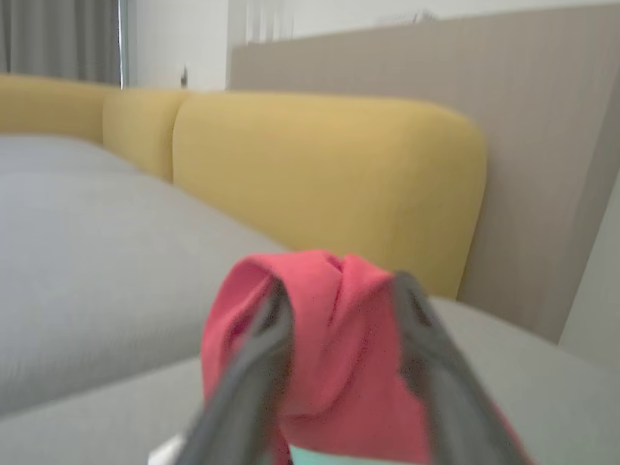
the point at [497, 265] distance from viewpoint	801mm
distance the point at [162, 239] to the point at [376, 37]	807mm
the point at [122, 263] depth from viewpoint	594mm
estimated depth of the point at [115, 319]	478mm
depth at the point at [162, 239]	720mm
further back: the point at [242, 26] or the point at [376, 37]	the point at [242, 26]
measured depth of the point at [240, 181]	1072mm
